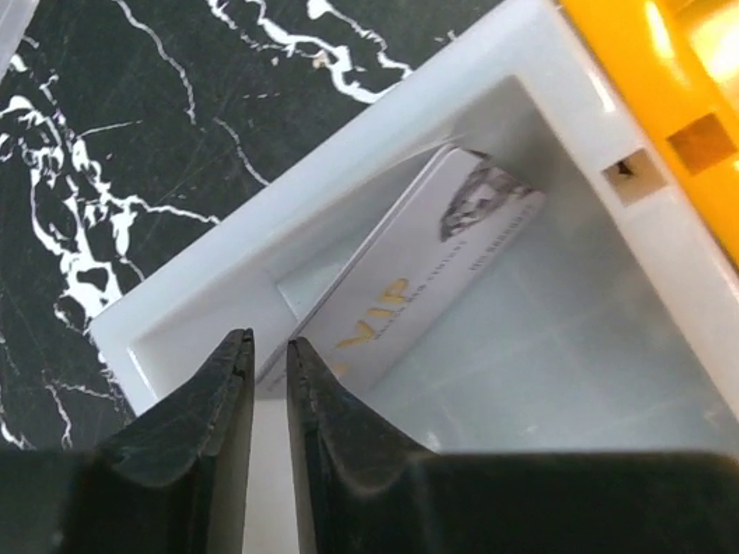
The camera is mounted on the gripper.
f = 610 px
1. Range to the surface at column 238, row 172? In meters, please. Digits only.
0.208
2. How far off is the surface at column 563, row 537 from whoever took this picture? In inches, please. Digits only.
1.3
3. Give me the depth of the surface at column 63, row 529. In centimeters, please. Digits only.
3.2
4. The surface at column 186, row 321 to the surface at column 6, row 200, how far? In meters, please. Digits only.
0.161
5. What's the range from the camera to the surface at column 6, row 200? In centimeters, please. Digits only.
24.5
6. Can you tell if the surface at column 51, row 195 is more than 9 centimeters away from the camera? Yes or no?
yes
